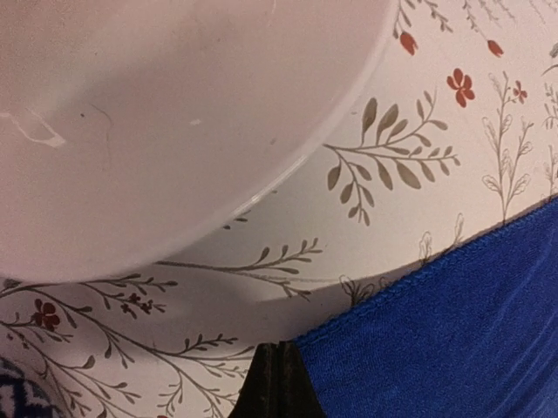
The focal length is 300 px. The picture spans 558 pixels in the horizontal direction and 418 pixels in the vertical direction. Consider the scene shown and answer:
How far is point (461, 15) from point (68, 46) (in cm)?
16.9

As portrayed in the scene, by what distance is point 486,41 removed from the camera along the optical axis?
0.106 meters

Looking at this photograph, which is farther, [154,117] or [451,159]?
[451,159]

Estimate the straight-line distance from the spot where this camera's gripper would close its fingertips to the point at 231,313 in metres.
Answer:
0.023

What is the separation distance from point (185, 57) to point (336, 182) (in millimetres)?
68

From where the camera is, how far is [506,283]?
0.114 metres

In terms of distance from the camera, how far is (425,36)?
103mm

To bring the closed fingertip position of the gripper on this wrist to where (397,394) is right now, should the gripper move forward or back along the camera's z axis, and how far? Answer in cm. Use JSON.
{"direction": "forward", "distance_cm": 1.9}

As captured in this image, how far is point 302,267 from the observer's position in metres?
0.106

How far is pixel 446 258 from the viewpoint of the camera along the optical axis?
0.367 ft

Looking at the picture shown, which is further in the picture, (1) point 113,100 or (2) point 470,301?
(2) point 470,301

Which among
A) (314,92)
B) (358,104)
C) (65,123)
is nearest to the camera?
(314,92)

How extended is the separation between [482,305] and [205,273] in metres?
0.127

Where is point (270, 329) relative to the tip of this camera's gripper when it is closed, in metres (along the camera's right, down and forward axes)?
(-0.002, -0.004, 0.013)

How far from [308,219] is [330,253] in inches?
0.61

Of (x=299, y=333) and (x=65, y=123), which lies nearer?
(x=65, y=123)

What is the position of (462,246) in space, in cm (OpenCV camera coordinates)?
(8.2, 1.8, 11.3)

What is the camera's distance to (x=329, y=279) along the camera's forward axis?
108 millimetres

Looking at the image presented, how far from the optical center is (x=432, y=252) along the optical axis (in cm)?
11.1

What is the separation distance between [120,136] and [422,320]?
13.7 centimetres

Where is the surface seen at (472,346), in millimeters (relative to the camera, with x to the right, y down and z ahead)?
(99, 71, 116)

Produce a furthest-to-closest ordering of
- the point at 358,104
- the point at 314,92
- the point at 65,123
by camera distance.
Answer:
the point at 358,104 > the point at 65,123 > the point at 314,92

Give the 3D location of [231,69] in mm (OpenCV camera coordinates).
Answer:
(-14, -44, 88)

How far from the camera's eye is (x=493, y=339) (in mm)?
117

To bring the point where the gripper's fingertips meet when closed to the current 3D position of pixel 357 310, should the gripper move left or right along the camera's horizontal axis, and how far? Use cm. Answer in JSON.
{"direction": "right", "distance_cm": 3.2}

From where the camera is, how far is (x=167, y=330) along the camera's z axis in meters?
0.103

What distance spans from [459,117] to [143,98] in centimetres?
12.5
